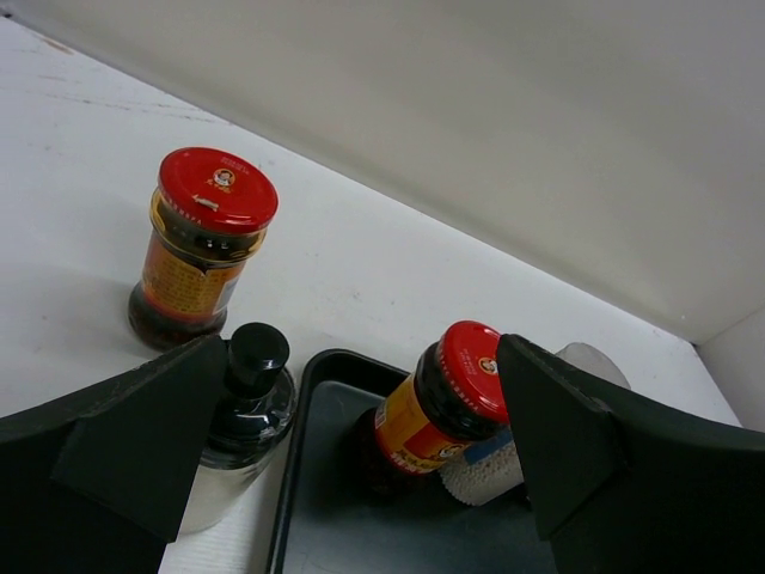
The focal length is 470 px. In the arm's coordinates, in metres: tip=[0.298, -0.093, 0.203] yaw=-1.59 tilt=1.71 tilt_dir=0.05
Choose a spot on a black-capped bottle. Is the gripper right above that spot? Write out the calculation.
Black-capped bottle: at (245, 401)
Spot straight below the gripper: (198, 544)
Error right in the picture: about -0.017 m (measured parallel to the ground, though from here the point appears right of the landing spot)
Error up in the picture: about 0.018 m
Picture right, in the arm's axes = (cos(yaw), sin(yaw)) = (cos(-1.59), sin(-1.59)) = (-0.019, -1.000)
Picture up, in the arm's axes = (-sin(yaw), cos(yaw)) = (1.000, -0.019)
Move = error right * picture right + error up * picture up = -0.017 * (-0.019, -1.000) + 0.018 * (1.000, -0.019) = (0.018, 0.017) m
Target = tip + move = (0.298, -0.093) + (0.018, 0.017) = (0.316, -0.076) m
Distance to move = sqrt(0.018^2 + 0.017^2) = 0.025 m
Lined up (within 0.02 m)? 0.025 >= 0.02, so no
